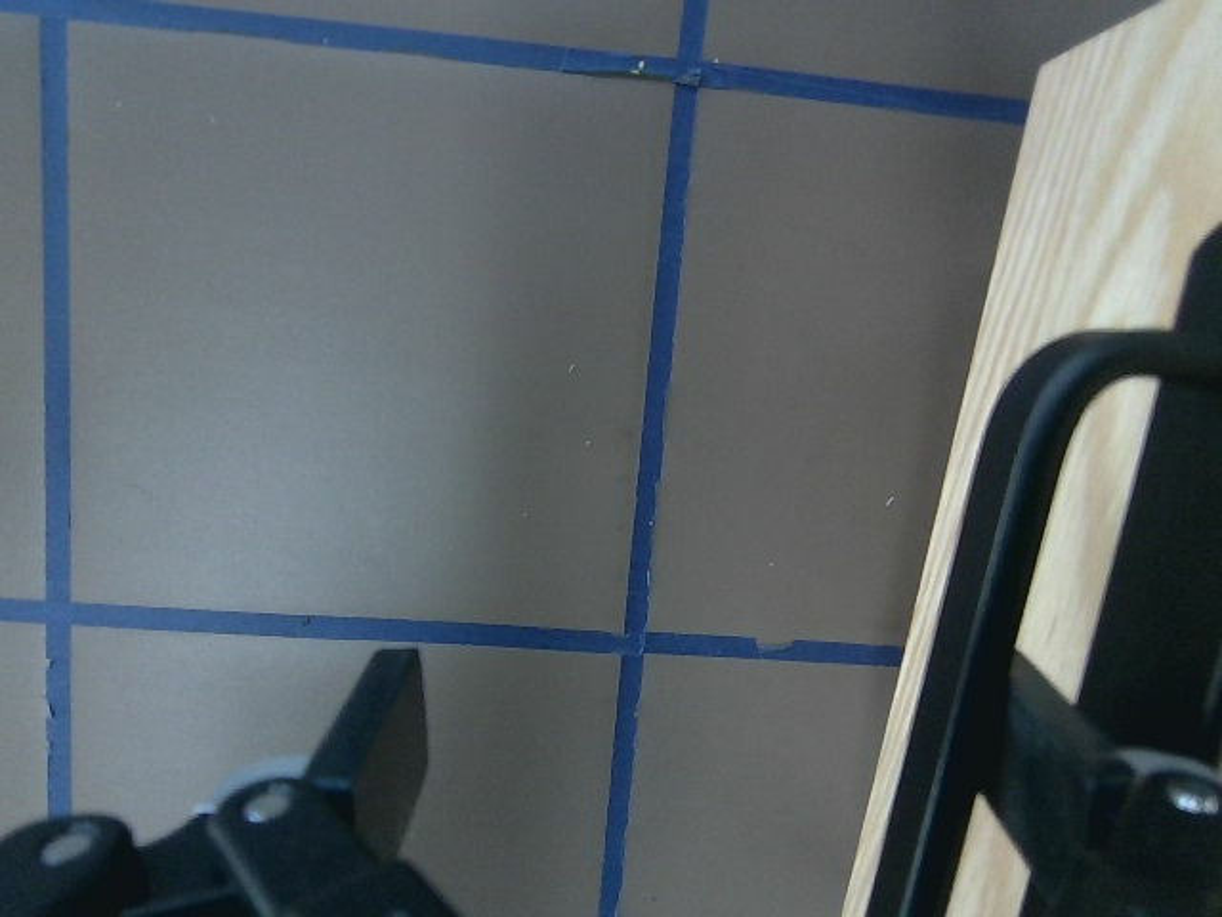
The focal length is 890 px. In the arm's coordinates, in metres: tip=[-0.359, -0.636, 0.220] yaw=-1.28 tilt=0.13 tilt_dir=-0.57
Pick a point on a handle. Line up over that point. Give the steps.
Handle: at (984, 575)
Where the gripper would land: (615, 484)
Offset right in the image ≈ 0.036 m
Offset up in the image ≈ 0.026 m (as if seen from straight overhead; perspective puts the point's pixel below the landing spot)
Image right, in the arm's axes = (cos(yaw), sin(yaw)) = (cos(-1.28), sin(-1.28)) = (0.287, -0.958)
Image up, in the arm's axes = (-sin(yaw), cos(yaw)) = (0.958, 0.287)
Move = offset right · image right + offset up · image up = 0.036 · (0.287, -0.958) + 0.026 · (0.958, 0.287) = (0.035, -0.027) m
Target = tip + move = (-0.359, -0.636) + (0.035, -0.027) = (-0.324, -0.663) m
Length of the move = √(0.035² + (-0.027)²) = 0.044 m
Lined up to begin with (within 0.02 m)? 0.044 ≥ 0.02, so no
